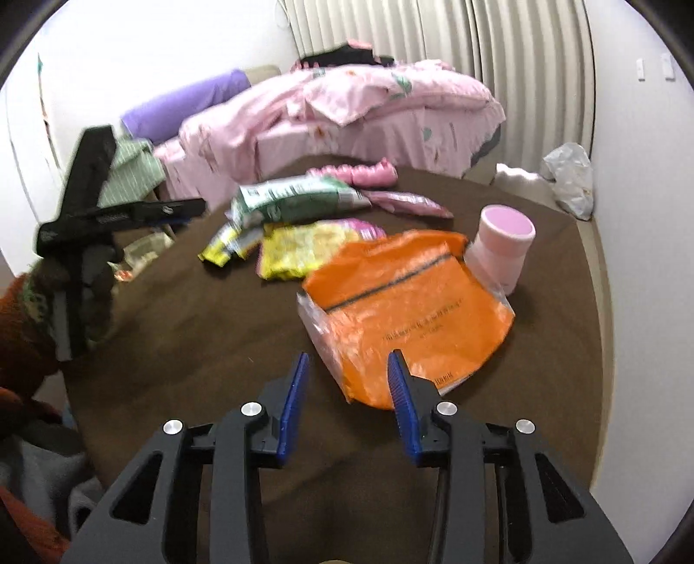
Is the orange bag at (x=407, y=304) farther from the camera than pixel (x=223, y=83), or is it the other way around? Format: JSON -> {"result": "pixel (x=223, y=83)"}
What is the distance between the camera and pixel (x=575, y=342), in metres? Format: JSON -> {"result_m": 0.169}
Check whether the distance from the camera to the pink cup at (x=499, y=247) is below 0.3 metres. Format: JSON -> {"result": true}
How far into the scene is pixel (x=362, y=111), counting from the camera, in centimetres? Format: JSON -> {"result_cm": 40.2}
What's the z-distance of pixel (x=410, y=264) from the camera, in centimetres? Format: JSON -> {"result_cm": 19.1}
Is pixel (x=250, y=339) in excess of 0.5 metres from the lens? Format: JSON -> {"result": false}
